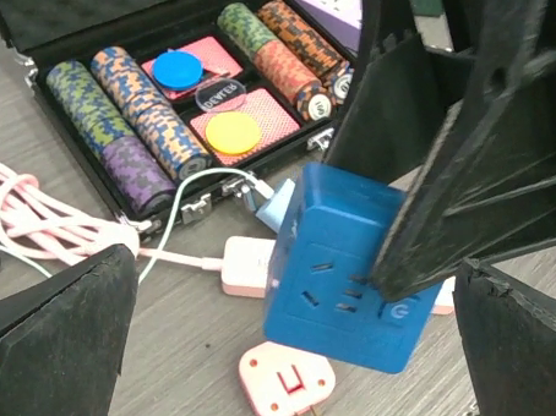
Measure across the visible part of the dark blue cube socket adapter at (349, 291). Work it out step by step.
Actual size ≈ 7.2 cm
Edge pixels: (331, 357), (380, 184)
Size in pixels = sqrt((380 - 331)^2 + (357 - 184)^2) = 180 px
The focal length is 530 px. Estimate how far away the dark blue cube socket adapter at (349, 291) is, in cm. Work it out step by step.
Depth = focal length * actual size / size in pixels = 530 * 7.2 / 180 = 21.2 cm
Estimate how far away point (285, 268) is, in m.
0.194
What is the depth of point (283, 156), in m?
0.493
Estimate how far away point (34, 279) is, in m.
0.427
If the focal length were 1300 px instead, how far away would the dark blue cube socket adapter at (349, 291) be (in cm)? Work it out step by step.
Depth = focal length * actual size / size in pixels = 1300 * 7.2 / 180 = 52.0 cm
